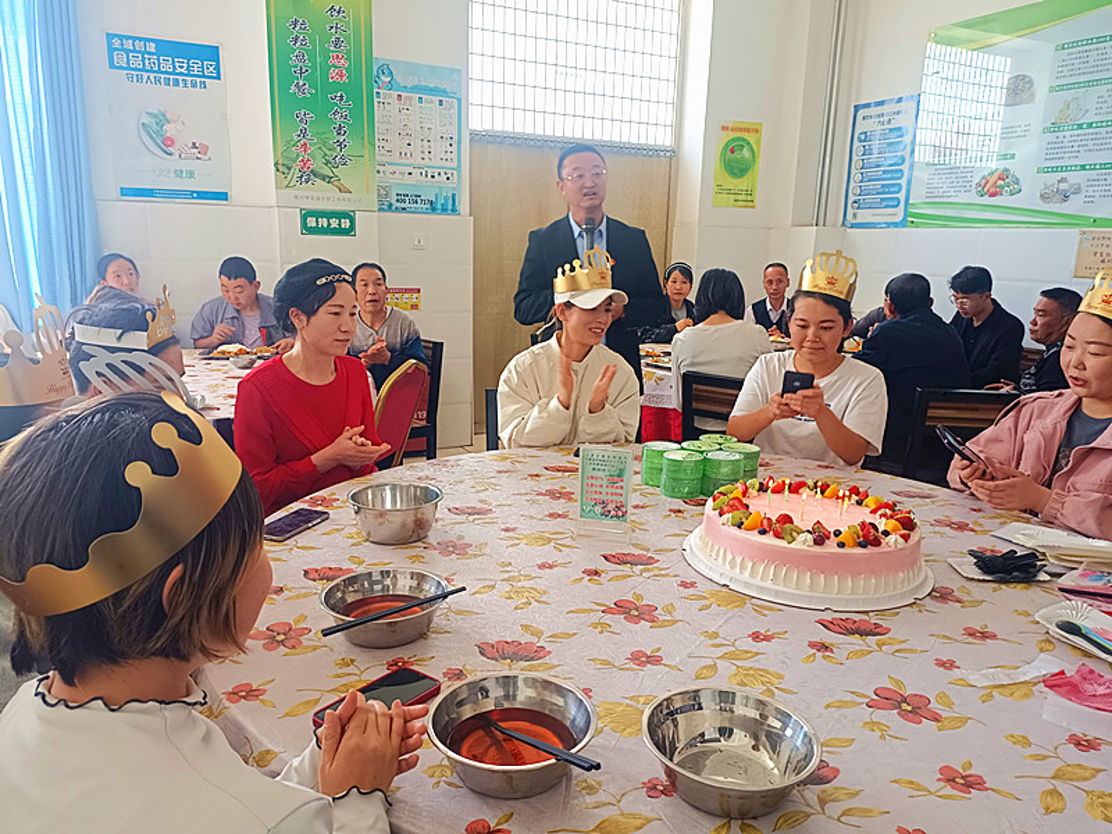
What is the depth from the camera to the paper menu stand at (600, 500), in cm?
168.8
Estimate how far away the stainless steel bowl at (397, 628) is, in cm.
129.1
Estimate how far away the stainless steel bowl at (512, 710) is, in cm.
96.8
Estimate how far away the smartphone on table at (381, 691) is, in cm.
106.6
